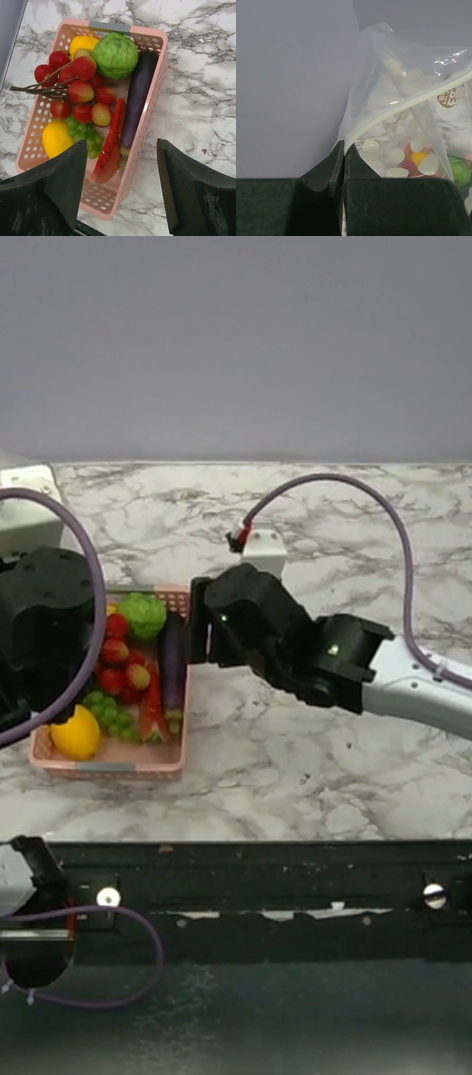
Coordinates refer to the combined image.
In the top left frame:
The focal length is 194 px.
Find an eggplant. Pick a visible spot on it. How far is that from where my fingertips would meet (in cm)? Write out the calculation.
Where the fingertips would meet: pixel (122, 144), depth ≈ 14.9 cm
Eggplant: pixel (136, 98), depth ≈ 32.2 cm
Forward = object depth - fingertip depth = 32.2 - 14.9 = 17.3 cm
Right of the fingertips ≈ 1.6 cm
Down from the fingertips ≈ -5.4 cm
Straight-line distance = √(forward² + right² + down²) = √(17.3² + 1.6² + (-5.4)²) = 18.2 cm
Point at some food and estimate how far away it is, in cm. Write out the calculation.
Pixel: (81, 93)
Edges: (67, 91), (93, 91)
Apparent span = 93 - 67 = 26 px
Physical span ≈ 3.9 cm
Distance from the camera = focal length × physical span / apparent span = 194 × 3.9 / 26 = 29.1 cm
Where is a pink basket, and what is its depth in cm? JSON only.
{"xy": [156, 73], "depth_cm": 27.8}
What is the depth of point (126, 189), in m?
0.32
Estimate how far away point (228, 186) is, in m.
0.06
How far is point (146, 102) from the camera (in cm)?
27.9
